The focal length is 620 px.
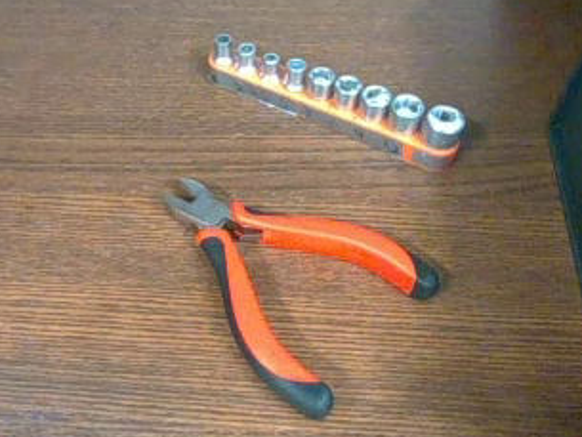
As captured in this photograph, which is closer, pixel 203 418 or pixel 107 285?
pixel 203 418

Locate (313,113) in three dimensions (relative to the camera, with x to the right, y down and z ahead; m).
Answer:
(0.010, -0.046, 0.282)

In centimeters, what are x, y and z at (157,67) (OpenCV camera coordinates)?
(-6.6, -7.3, 30.5)

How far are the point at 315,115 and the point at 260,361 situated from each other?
0.411ft

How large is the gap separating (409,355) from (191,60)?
0.589ft

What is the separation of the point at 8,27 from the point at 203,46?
105mm

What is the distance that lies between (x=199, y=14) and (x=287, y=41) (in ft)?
0.17

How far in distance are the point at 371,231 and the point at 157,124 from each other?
112mm

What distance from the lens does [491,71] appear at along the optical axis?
311mm

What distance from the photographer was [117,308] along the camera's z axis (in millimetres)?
223

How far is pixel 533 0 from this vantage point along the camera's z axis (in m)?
0.35

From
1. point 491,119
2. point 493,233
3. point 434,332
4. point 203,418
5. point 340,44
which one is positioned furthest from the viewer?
point 340,44

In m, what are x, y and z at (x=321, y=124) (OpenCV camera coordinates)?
(0.013, -0.042, 0.284)

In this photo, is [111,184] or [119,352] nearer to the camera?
[119,352]

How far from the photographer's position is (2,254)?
23.5cm

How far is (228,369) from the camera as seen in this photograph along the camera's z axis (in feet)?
0.69

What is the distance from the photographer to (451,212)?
0.26 m

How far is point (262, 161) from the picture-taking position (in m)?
0.27

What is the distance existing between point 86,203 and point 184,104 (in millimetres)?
69

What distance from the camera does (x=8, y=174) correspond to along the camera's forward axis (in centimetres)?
26.0

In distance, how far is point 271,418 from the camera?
0.20 metres

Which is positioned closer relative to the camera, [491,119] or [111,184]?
[111,184]

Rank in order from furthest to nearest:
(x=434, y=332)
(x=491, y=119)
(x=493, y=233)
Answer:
(x=491, y=119) → (x=493, y=233) → (x=434, y=332)
